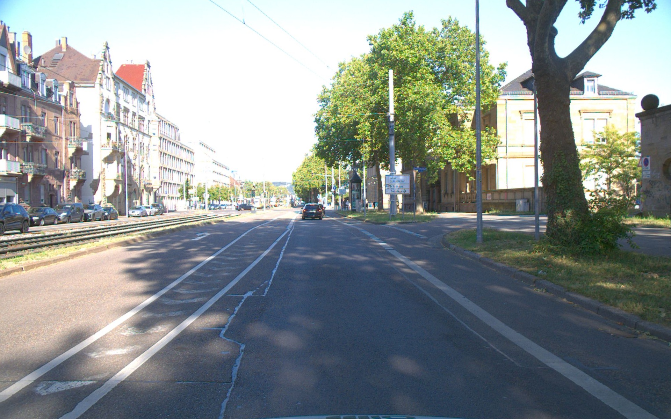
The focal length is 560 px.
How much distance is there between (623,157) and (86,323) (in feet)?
137

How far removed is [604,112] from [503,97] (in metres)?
9.07

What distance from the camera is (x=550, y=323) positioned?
7712 mm

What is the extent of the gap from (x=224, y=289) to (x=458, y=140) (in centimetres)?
3716

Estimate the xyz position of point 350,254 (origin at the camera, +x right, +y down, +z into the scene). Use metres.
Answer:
(0.26, 1.31, 16.18)

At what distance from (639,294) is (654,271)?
6.98ft

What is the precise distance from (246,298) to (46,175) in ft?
180

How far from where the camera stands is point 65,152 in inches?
2387

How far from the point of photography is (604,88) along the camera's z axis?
50.8m

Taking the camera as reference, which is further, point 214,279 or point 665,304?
point 214,279

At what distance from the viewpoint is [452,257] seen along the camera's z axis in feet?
51.1

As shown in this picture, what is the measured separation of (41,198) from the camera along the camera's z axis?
55.1 meters

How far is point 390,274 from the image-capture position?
39.9 feet

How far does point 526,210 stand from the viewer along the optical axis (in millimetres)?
37888

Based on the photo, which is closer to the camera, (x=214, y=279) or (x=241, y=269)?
(x=214, y=279)

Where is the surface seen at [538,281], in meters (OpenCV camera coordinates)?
(3.81, 1.39, 10.88)

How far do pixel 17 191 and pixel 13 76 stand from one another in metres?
9.64

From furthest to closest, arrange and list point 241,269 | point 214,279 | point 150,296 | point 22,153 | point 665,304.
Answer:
1. point 22,153
2. point 241,269
3. point 214,279
4. point 150,296
5. point 665,304

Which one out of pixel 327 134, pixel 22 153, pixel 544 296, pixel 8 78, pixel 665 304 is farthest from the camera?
pixel 327 134

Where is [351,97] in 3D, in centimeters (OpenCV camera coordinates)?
(83, -841, 4594)

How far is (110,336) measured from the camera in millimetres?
6432

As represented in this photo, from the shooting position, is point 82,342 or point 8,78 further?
point 8,78

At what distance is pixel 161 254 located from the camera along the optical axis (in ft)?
52.1
